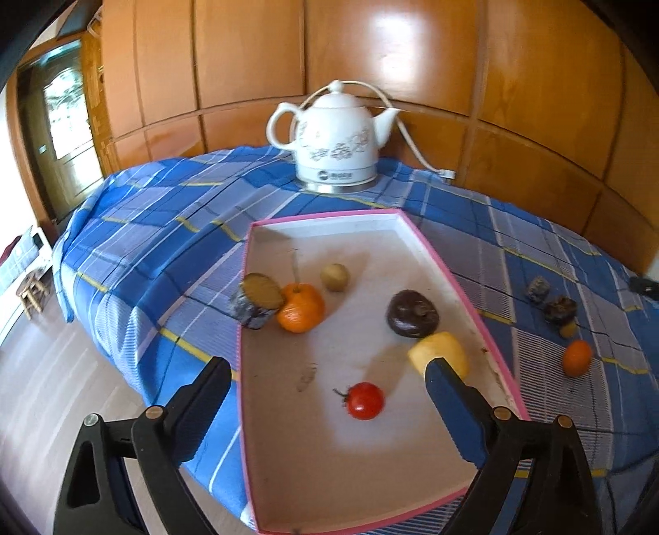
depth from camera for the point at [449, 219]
Depth: 355 millimetres.

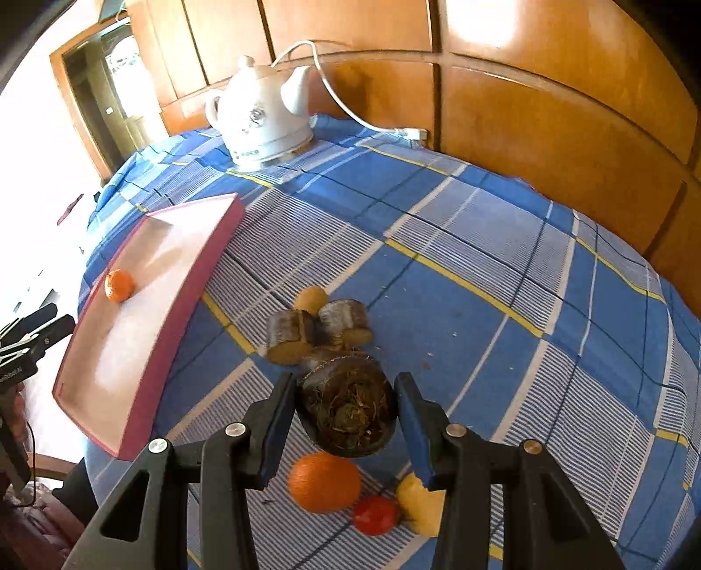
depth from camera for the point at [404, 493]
Depth: 117 millimetres.

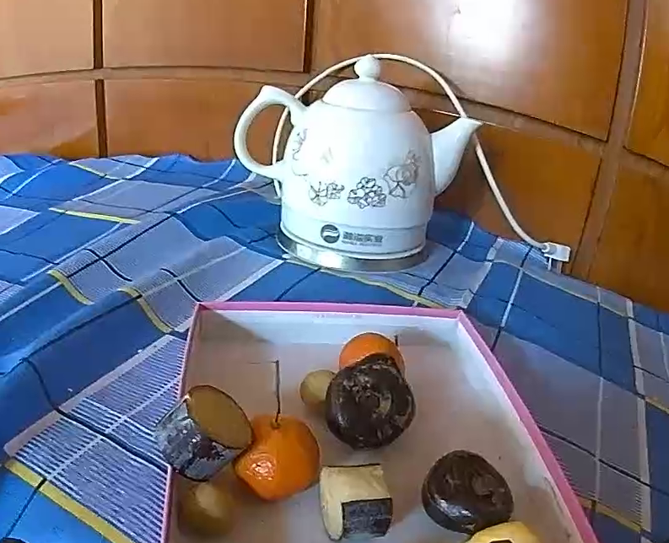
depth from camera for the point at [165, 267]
Depth: 412 millimetres.

